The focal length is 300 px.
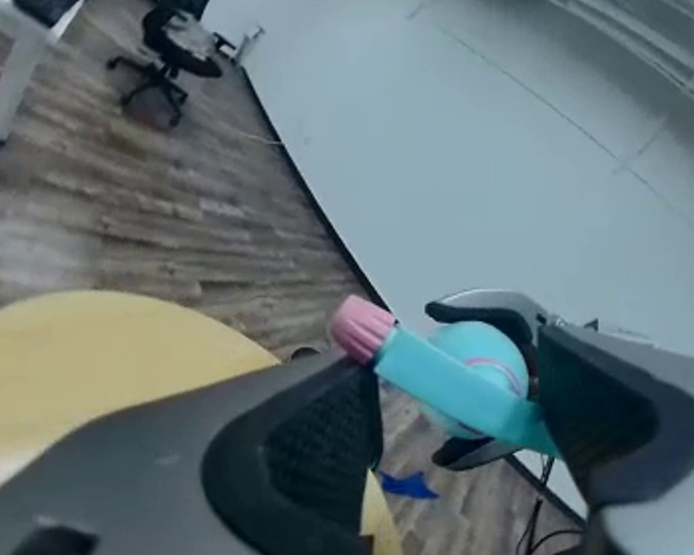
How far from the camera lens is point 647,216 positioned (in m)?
1.702

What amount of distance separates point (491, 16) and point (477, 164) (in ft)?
6.460

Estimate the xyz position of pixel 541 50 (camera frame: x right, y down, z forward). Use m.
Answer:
(1.909, -2.335, 2.054)

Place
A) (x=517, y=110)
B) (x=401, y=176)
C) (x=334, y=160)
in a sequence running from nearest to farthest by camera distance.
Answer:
(x=517, y=110) < (x=401, y=176) < (x=334, y=160)

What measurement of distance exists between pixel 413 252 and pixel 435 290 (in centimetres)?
44.0

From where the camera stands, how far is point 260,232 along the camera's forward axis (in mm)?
2638

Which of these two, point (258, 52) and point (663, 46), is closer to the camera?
point (663, 46)

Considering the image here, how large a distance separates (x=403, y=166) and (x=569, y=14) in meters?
2.672

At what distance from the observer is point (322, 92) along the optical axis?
3.711 meters

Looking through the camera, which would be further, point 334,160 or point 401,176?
point 334,160

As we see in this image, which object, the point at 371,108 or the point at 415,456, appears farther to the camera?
the point at 371,108

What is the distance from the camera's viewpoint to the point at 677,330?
164.4 centimetres

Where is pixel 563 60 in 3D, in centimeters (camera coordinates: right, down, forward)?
(208.7, -215.1, 193.5)

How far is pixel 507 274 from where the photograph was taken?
2.482 meters

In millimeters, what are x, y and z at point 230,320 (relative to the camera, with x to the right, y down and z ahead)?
(-675, 260, 1876)

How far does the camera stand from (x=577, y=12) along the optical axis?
4.666ft

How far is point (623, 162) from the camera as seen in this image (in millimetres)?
1759

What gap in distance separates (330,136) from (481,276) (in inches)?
98.99

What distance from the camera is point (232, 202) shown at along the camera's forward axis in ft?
8.497

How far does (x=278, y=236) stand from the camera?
2.797 m

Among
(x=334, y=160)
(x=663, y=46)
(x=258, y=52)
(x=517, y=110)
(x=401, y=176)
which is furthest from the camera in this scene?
(x=258, y=52)

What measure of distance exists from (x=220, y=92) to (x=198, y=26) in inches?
59.59

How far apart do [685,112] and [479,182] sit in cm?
226.5
